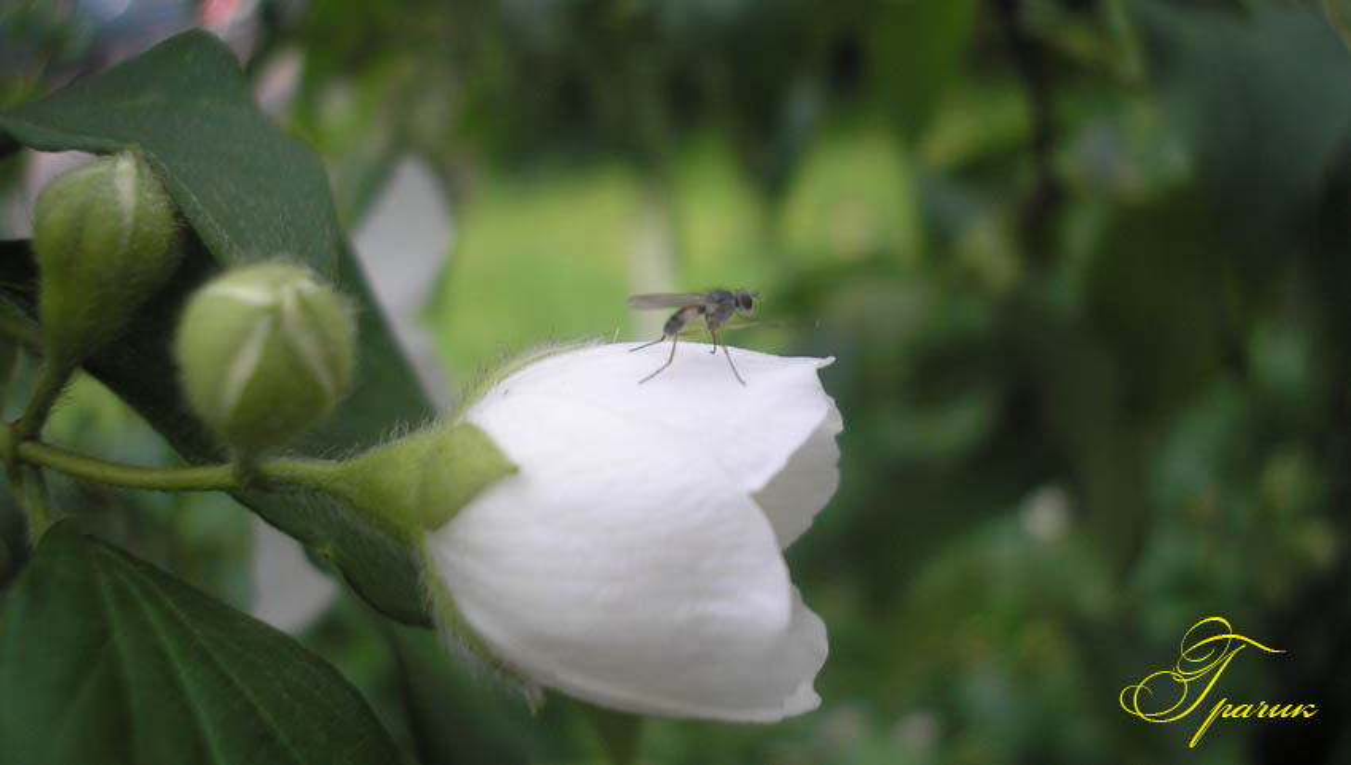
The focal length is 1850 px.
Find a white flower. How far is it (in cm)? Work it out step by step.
Pixel: (649, 532)
Endpoints: (487, 646), (833, 401)
Size in pixels = √((833 - 487)² + (646 - 401)²) = 424 px
True size ≈ 1.5 cm
Distance = focal length · true size / size in pixels = 1850 · 1.5 / 424 = 6.5 cm
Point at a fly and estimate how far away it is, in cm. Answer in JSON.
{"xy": [692, 312], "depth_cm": 7.5}
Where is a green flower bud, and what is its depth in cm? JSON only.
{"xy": [100, 252], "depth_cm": 6.9}
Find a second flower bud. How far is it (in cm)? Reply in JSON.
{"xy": [266, 353], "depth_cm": 6.4}
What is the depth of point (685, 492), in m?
0.063
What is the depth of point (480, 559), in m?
0.066
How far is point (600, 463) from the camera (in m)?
0.064
